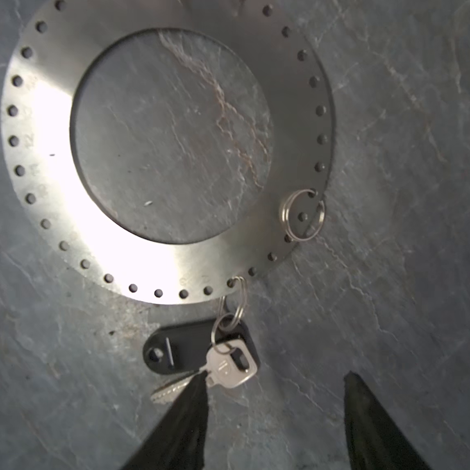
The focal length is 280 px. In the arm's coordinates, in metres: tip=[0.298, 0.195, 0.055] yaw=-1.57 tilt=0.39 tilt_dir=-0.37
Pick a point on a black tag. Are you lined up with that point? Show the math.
Black tag: pixel (175, 349)
Going straight down, the gripper lands at: (261, 334)
Offset right in the picture ≈ -0.041 m
Offset up in the picture ≈ -0.005 m
Picture right, in the arm's axes = (cos(yaw), sin(yaw)) = (cos(-1.57), sin(-1.57)) = (0.001, -1.000)
Picture up, in the arm's axes = (-sin(yaw), cos(yaw)) = (1.000, 0.001)
Move = offset right × picture right + offset up × picture up = -0.041 × (0.001, -1.000) + (-0.005) × (1.000, 0.001) = (-0.005, 0.041) m
New position = tip + move = (0.298, 0.195) + (-0.005, 0.041) = (0.293, 0.236) m
Length of the move = √((-0.005)² + 0.041²) = 0.041 m
Lined up (within 0.02 m)? 0.041 ≥ 0.02, so no
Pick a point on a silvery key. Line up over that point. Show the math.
Silvery key: pixel (231, 366)
Going straight down, the gripper lands at: (261, 334)
Offset right in the picture ≈ -0.015 m
Offset up in the picture ≈ -0.014 m
Picture right, in the arm's axes = (cos(yaw), sin(yaw)) = (cos(-1.57), sin(-1.57)) = (0.001, -1.000)
Picture up, in the arm's axes = (-sin(yaw), cos(yaw)) = (1.000, 0.001)
Move = offset right × picture right + offset up × picture up = -0.015 × (0.001, -1.000) + (-0.014) × (1.000, 0.001) = (-0.014, 0.015) m
New position = tip + move = (0.298, 0.195) + (-0.014, 0.015) = (0.284, 0.210) m
Length of the move = √((-0.014)² + 0.015²) = 0.021 m
Lined up already (within 0.02 m)? 0.021 ≥ 0.02, so no
